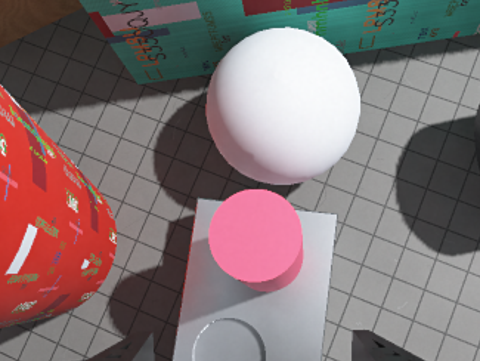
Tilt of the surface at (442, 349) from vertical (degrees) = 90
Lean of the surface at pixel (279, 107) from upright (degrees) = 67
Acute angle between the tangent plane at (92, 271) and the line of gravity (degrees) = 6
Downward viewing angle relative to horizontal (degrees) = 74
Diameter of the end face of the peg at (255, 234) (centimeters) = 2.6
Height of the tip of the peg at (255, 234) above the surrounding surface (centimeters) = 4.7
